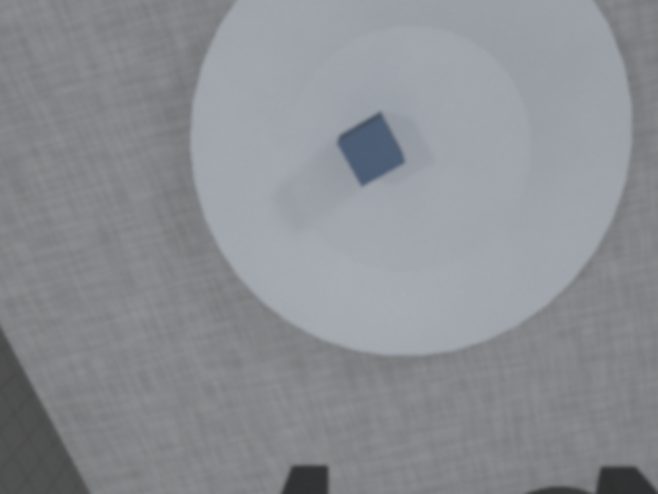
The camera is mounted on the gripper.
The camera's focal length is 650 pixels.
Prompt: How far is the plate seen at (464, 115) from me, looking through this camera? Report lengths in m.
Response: The camera is 0.359 meters from the plate seen at (464, 115).

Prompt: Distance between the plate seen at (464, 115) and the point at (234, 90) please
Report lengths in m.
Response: Around 0.123 meters, point to point.

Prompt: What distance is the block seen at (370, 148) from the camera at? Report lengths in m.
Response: Somewhere near 0.341 meters.

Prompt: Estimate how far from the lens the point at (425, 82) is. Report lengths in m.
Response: 0.355 meters or so.

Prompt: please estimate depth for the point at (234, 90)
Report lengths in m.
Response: The point at (234, 90) sits about 0.354 meters away.

